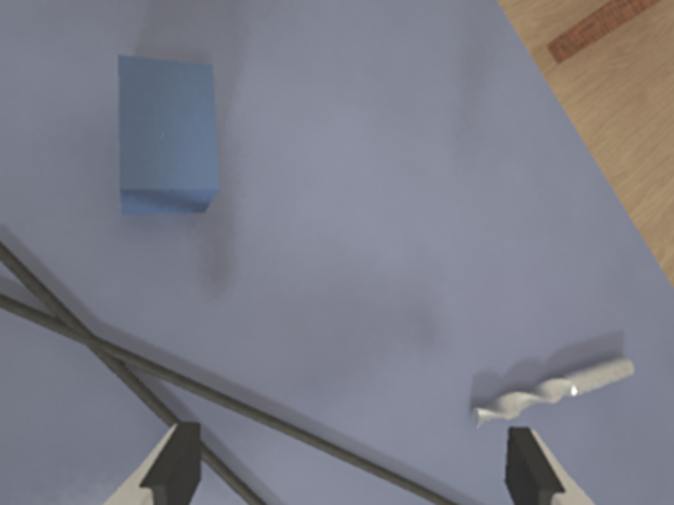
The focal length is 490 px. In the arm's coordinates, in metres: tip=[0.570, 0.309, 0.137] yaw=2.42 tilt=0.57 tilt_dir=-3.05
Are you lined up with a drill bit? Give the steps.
Drill bit: pixel (555, 389)
Where the gripper would land: (296, 420)
Offset right in the image ≈ 0.140 m
Offset up in the image ≈ 0.009 m
Image right, in the arm's axes = (cos(yaw), sin(yaw)) = (cos(2.42), sin(2.42)) = (-0.751, 0.661)
Image up, in the arm's axes = (-sin(yaw), cos(yaw)) = (-0.661, -0.751)
Move = offset right × image right + offset up × image up = 0.140 × (-0.751, 0.661) + 0.009 × (-0.661, -0.751) = (-0.111, 0.086) m
Goal = tip + move = (0.570, 0.309) + (-0.111, 0.086) = (0.459, 0.395) m
Length of the move = √((-0.111)² + 0.086²) = 0.140 m
Lined up (within 0.02 m)? 0.140 ≥ 0.02, so no
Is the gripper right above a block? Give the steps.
Block: pixel (166, 136)
Where the gripper would land: (296, 420)
Offset right in the image ≈ -0.066 m
Offset up in the image ≈ 0.102 m
Image right, in the arm's axes = (cos(yaw), sin(yaw)) = (cos(2.42), sin(2.42)) = (-0.751, 0.661)
Image up, in the arm's axes = (-sin(yaw), cos(yaw)) = (-0.661, -0.751)
Move = offset right × image right + offset up × image up = -0.066 × (-0.751, 0.661) + 0.102 × (-0.661, -0.751) = (-0.018, -0.120) m
Goal = tip + move = (0.570, 0.309) + (-0.018, -0.120) = (0.552, 0.189) m
Length of the move = √((-0.018)² + (-0.120)²) = 0.121 m
Lined up (within 0.02 m)? 0.121 ≥ 0.02, so no
